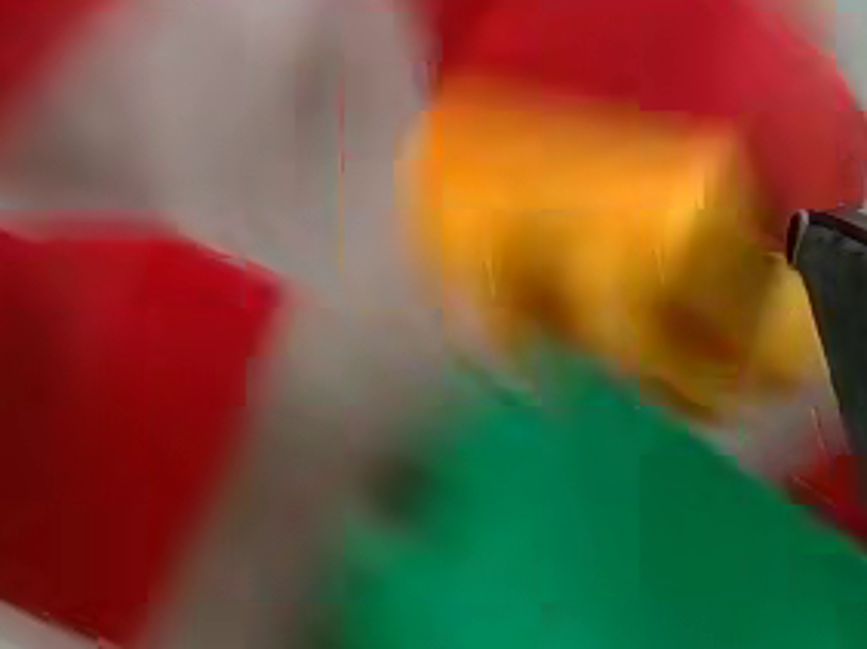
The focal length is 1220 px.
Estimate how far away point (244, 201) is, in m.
0.136
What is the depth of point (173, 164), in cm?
13.7
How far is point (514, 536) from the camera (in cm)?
9.9
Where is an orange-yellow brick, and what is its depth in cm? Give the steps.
Pixel: (604, 238)
Endpoints: (594, 362), (645, 118)
Span in the image = √((645 − 594)² + (362 − 118)²) = 249 px
Physical span ≈ 2.2 cm
Depth = focal length × physical span ÷ span in the image = 1220 × 2.2 ÷ 249 = 10.8 cm
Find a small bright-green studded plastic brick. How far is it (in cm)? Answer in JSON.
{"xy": [637, 641], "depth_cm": 9.5}
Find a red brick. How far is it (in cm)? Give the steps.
Pixel: (84, 419)
Endpoints: (32, 613), (130, 235)
Span in the image = √((130 − 32)² + (613 − 235)²) = 390 px
Physical span ≈ 3.3 cm
Depth = focal length × physical span ÷ span in the image = 1220 × 3.3 ÷ 390 = 10.3 cm
